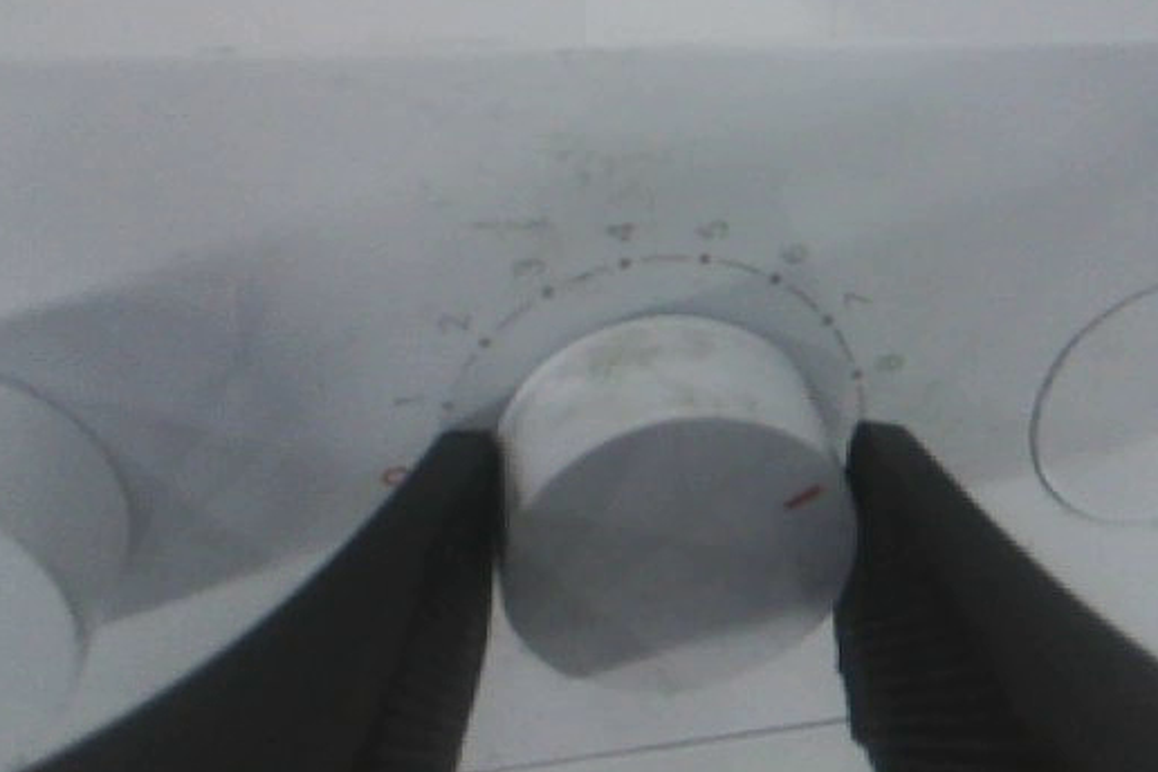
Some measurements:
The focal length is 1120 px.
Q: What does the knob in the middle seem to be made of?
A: White plastic
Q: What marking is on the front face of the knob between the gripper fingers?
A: It has a short red line near its right edge.
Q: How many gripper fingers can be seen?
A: Two gripper fingers can be seen.
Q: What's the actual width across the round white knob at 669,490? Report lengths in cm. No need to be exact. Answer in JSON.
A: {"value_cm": 3}
